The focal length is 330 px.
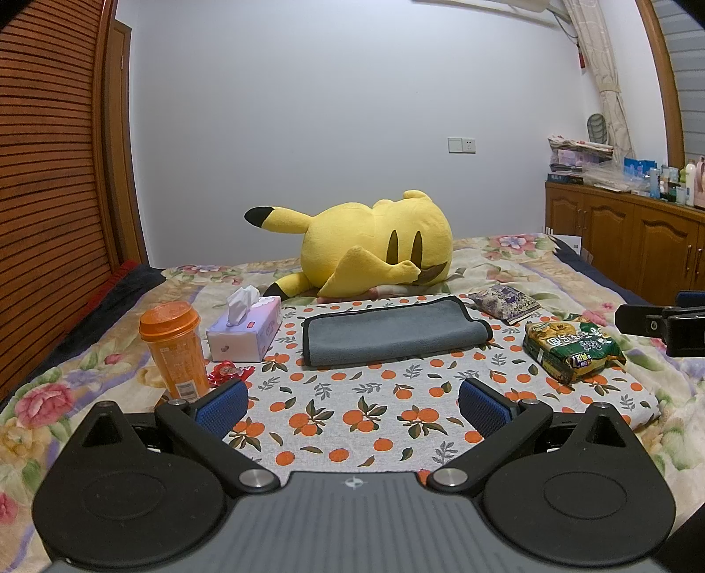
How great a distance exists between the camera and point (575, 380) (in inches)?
14.84

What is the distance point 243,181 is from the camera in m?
1.692

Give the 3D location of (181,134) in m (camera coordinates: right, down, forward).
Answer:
(-1.034, -1.011, 1.542)

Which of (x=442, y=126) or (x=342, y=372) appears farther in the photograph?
(x=442, y=126)

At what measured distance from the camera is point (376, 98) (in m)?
1.564

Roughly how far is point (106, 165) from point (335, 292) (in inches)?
32.25

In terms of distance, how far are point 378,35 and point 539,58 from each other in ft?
3.546

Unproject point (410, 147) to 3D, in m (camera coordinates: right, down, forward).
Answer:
(0.298, -0.892, 1.680)

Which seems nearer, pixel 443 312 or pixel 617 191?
pixel 443 312

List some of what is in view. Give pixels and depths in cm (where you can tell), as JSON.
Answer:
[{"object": "purple packet", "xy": [505, 302], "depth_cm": 59.3}, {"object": "yellow plush", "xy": [375, 251]}, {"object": "orange cup", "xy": [174, 348], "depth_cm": 34.8}, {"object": "grey towel", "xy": [392, 333], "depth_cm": 54.3}, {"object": "tissue box", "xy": [245, 331], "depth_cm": 49.0}, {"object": "green snack bag", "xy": [573, 351], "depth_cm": 39.0}]

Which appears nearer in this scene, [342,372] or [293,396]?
[293,396]

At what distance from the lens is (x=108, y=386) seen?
428 millimetres

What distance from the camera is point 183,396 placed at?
1.227 ft

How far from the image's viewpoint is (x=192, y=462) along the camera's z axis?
61 mm

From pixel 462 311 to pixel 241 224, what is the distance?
5.056ft

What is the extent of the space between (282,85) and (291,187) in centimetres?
61.5

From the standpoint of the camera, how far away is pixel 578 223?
4.958 ft

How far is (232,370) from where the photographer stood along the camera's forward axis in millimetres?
464
